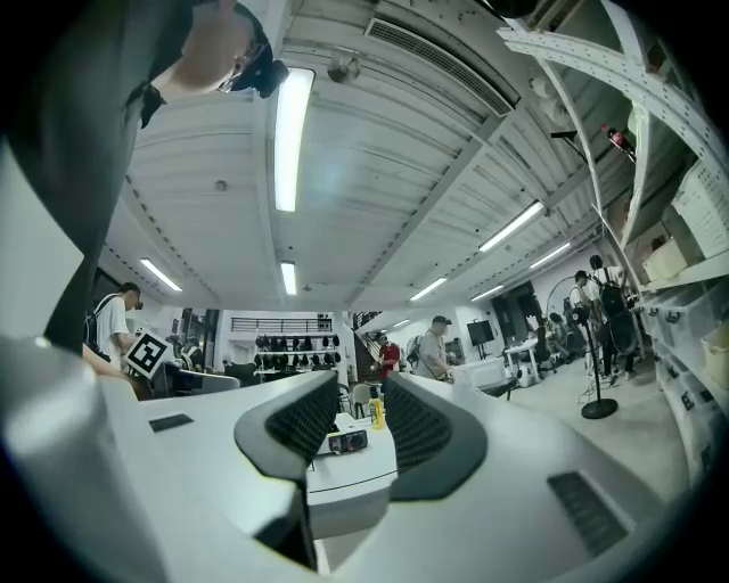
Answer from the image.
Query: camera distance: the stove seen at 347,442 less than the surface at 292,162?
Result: Yep.
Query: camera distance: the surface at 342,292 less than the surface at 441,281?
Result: Nope.
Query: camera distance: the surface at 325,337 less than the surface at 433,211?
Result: Nope.
